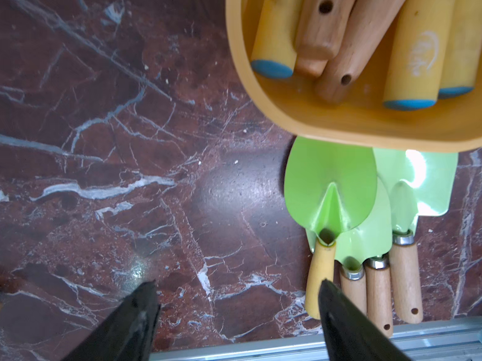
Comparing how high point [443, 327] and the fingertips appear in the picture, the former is lower.
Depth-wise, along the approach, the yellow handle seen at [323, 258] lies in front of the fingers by 7.3 cm.
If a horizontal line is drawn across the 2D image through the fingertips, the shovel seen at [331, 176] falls above it.
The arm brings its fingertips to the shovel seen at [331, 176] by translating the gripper 7.5 cm right, 1.3 cm up and 8.4 cm forward.
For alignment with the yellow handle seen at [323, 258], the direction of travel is right.
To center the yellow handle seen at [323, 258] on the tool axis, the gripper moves 7.8 cm right and 6.0 cm down.
